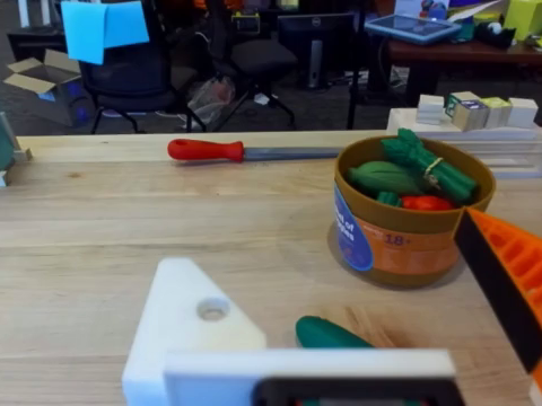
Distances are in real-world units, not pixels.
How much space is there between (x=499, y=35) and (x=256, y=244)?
1.35m

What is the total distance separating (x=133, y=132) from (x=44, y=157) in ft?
6.54

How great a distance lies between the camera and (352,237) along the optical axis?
376 millimetres

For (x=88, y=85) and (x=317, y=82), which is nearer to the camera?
(x=88, y=85)

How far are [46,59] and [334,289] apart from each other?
309.4 centimetres

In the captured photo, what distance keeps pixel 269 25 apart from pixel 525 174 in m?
2.76

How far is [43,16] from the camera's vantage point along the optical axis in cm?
396.5

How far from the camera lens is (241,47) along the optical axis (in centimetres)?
247.5

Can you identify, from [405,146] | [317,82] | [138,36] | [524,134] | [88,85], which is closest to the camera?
[405,146]

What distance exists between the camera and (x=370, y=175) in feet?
1.33

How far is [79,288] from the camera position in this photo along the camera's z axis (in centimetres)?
39.0

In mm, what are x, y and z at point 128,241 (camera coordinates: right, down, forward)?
(-156, 42, 445)

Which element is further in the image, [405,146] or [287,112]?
[287,112]

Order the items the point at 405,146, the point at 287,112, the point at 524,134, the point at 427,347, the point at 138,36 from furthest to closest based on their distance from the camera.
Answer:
the point at 287,112 → the point at 138,36 → the point at 524,134 → the point at 405,146 → the point at 427,347

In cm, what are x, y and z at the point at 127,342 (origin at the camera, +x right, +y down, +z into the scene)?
(-12.0, 11.6, 34.0)

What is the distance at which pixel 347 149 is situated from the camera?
0.41 m

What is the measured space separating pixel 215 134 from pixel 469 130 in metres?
0.37

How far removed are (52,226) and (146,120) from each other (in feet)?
7.51

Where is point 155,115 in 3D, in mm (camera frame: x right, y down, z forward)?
(-759, -573, 2685)

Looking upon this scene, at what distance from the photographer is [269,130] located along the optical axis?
8.406 ft

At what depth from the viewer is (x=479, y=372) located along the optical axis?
31.8 cm

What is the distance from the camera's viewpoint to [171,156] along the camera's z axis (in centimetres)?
56.5
